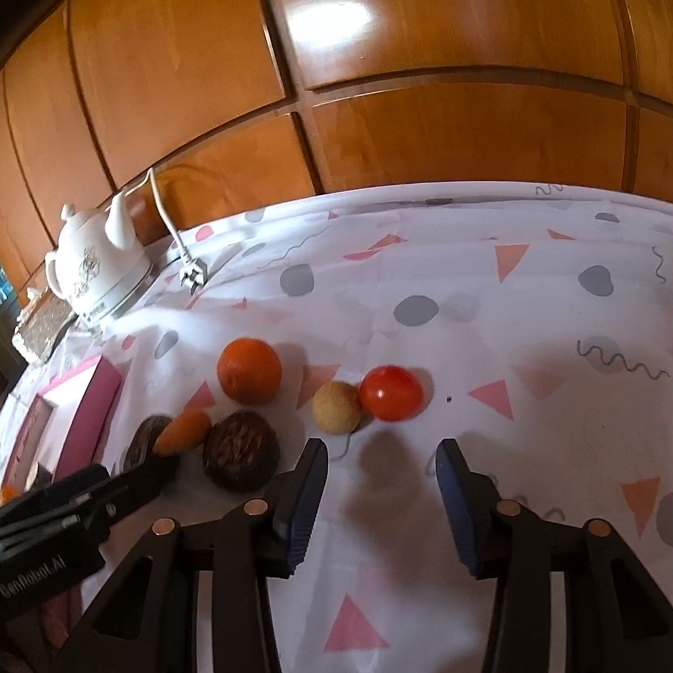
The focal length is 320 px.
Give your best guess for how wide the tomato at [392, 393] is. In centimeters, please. Somewhere near 3.1 cm.
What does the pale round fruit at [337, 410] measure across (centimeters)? 2.4 cm
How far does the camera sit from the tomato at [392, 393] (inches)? 5.9 in.
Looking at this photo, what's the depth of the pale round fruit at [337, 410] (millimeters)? The depth is 148 mm.
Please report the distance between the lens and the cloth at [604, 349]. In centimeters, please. 16.1 cm from the camera.
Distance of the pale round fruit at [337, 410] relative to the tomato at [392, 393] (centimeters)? About 2.7 cm, straight-line.
